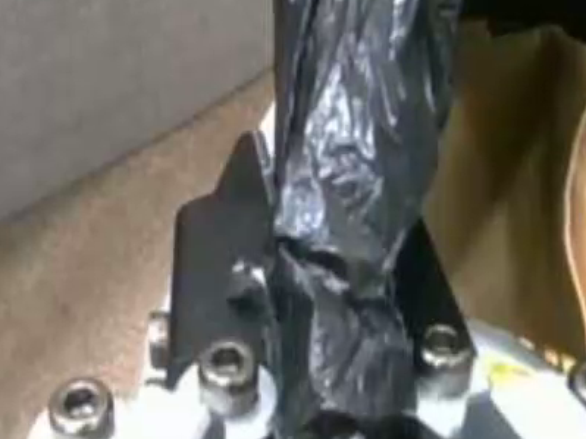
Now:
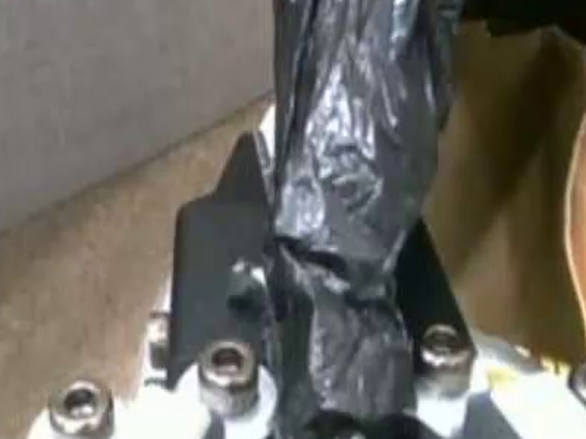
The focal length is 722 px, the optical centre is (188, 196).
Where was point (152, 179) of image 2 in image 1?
[108, 188]
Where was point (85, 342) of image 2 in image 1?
[40, 356]
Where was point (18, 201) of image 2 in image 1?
out of view
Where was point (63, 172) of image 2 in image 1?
[18, 183]
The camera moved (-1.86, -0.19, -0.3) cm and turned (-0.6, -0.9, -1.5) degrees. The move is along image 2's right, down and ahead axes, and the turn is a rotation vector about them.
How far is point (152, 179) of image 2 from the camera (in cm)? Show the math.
Same point in image 1: (108, 188)
Lens distortion: small
With the camera's turn undone = (108, 188) rotated by (0.6, 0.9, 1.5) degrees = (120, 179)
Shift in x = 120 - 152 = -32 px
Pixels from centre = 120 - 188 = -68 px
Depth = (focal length * move right - pixels from centre * move ahead) / shift = (722 * (-1.86) - (-68) * (-0.3)) / (-32) = (-1342.92 - 20.4) / (-32) = -1363.32 / (-32) = 42.6 cm
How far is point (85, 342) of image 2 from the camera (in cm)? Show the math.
Same point in image 1: (40, 356)
Lens distortion: small, but non-square pixels can throw off triangulation
Depth ≈ 38.4 cm
